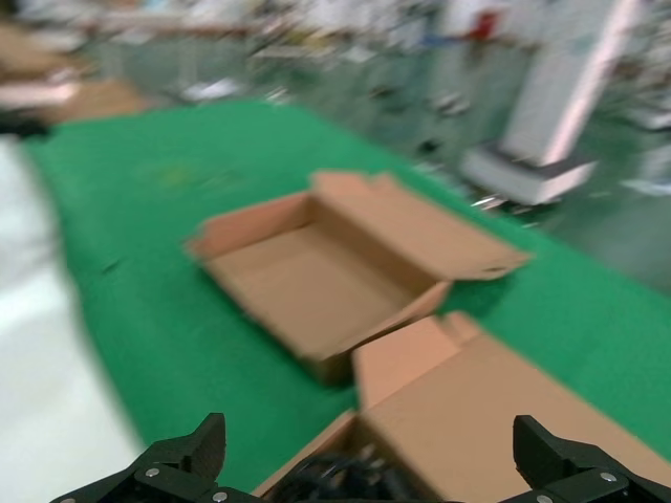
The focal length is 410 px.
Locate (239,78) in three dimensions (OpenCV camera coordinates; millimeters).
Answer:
(-960, -1721, 3997)

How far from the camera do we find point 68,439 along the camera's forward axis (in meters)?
0.33

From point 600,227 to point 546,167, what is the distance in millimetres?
536

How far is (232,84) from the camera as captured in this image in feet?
12.43

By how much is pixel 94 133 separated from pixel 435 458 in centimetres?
81.6

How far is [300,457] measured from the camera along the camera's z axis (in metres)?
0.29

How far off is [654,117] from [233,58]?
4645mm

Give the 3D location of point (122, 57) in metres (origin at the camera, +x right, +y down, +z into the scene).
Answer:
(-2.101, -1.920, 3.960)

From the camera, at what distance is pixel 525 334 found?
0.51 meters

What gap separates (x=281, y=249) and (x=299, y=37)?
15.292 feet

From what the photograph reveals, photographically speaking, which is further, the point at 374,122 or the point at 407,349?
the point at 374,122

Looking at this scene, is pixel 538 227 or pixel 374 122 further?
pixel 374 122

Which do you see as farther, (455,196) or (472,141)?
(472,141)

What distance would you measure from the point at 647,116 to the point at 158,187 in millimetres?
5461

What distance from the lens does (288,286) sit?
1.676 feet

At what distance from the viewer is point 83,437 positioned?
33.4 centimetres

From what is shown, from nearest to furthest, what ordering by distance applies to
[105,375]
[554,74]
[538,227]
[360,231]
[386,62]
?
1. [105,375]
2. [360,231]
3. [554,74]
4. [538,227]
5. [386,62]

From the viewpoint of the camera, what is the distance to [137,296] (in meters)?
0.46

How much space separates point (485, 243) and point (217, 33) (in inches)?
198.20

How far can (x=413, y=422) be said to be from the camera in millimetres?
335

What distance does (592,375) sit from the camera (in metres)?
0.47

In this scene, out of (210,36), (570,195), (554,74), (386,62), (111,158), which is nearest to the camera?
(111,158)

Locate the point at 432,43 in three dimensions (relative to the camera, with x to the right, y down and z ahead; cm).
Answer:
(147.6, -328.4, 635.9)
